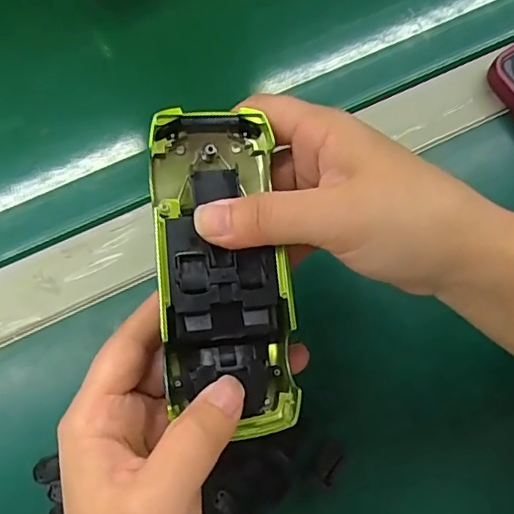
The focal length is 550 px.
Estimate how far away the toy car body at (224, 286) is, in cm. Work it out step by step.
Endpoints: (211, 111), (236, 441)
True span ≈ 13.7 cm
Apparent span = sqrt((236 - 211)^2 + (441 - 111)^2) = 331 px
Distance from the camera = focal length * true span / apparent span = 550 * 13.7 / 331 = 22.8 cm
